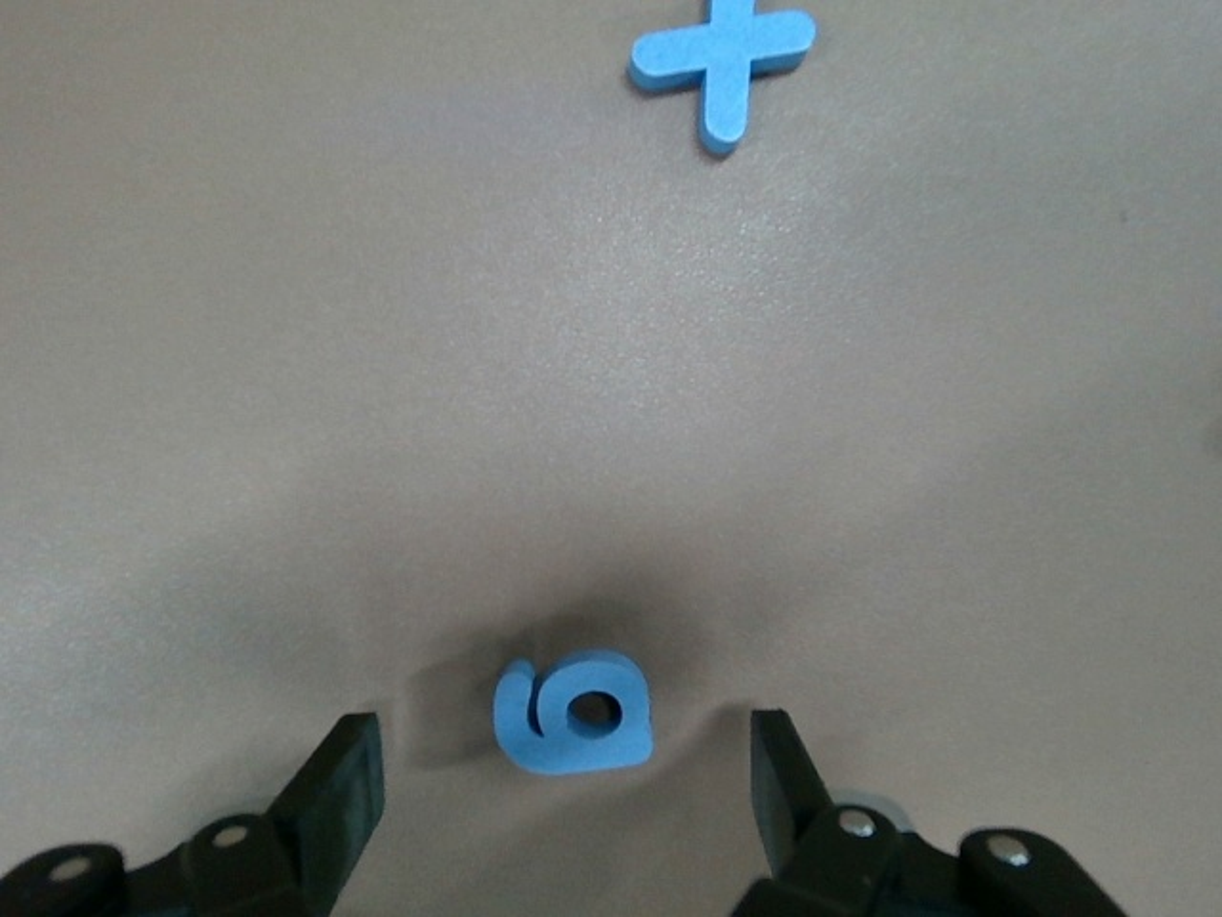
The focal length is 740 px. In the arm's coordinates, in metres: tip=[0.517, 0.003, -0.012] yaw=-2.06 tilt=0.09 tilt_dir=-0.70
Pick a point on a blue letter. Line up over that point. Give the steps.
Blue letter: at (575, 717)
Going straight down, the gripper lands at: (566, 730)
Gap right in the picture ≈ 0.002 m
Gap up in the picture ≈ 0.005 m
Picture right, in the arm's axes = (cos(yaw), sin(yaw)) = (cos(-2.06), sin(-2.06)) = (-0.470, -0.883)
Picture up, in the arm's axes = (-sin(yaw), cos(yaw)) = (0.883, -0.470)
Move = gap right · picture right + gap up · picture up = 0.002 · (-0.470, -0.883) + 0.005 · (0.883, -0.470) = (0.003, -0.004) m
Target = tip + move = (0.517, 0.003) + (0.003, -0.004) = (0.520, -0.001) m
Length of the move = √(0.003² + (-0.004)²) = 0.005 m
Already lined up (within 0.02 m)? 0.005 < 0.02, so yes
